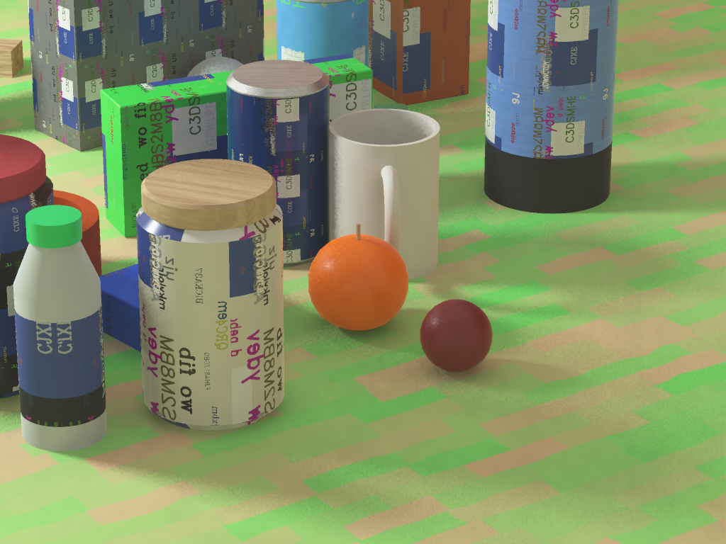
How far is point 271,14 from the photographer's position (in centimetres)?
208.9

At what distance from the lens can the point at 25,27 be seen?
6.741 ft

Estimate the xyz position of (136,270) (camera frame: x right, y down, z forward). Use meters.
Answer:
(-0.140, -0.001, 1.510)

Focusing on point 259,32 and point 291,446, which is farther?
point 259,32

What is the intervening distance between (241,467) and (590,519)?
0.637 ft

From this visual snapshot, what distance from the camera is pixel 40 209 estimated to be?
4.362ft

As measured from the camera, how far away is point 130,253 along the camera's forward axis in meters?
1.608

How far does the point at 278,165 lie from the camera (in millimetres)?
1557

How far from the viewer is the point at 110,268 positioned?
1.586 meters

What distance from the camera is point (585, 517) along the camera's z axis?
128.5cm

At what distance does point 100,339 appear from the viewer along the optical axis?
1.345m

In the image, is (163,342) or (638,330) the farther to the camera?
(638,330)

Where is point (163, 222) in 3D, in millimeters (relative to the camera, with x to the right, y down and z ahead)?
(-108, -27, 1331)

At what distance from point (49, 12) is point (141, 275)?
18.10 inches

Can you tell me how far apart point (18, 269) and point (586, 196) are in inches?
18.12

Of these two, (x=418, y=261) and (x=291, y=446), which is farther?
(x=418, y=261)

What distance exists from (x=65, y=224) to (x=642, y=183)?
550 mm
